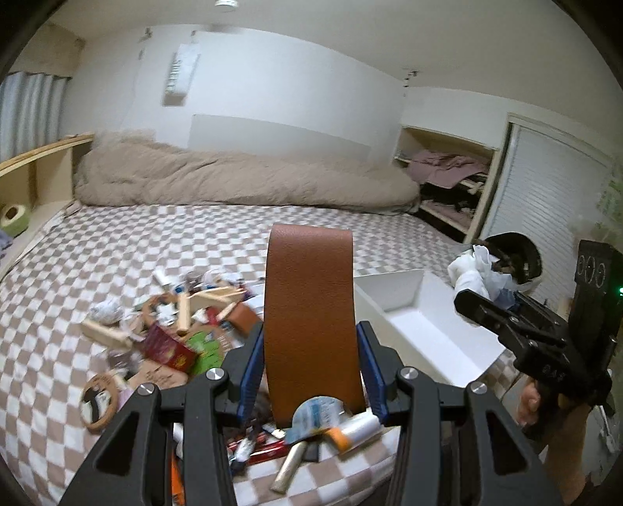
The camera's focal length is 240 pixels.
Prompt: Give me the depth of the surface at x=240, y=117. (Unit: cm)
Response: 105.8 centimeters

Prompt: how far apart the surface at x=406, y=330 and the surface at x=234, y=196
(Unit: cm)
Response: 84.4 centimeters

Prompt: What's the camera depth reading for the surface at x=406, y=330, in cm?
Response: 50.3 centimeters

Prompt: how about the surface at x=372, y=98, is it farther than 200 centimeters from the camera
Reply YES or NO.
Response: NO

Prompt: When you look at this picture and think about how far things are from the camera, which would you say is nearer, the surface at x=228, y=307 or the surface at x=340, y=348?
Response: the surface at x=340, y=348

Prompt: does the surface at x=234, y=196 sit closer to the lens than the surface at x=372, y=217 does
Reply YES or NO.
Response: YES

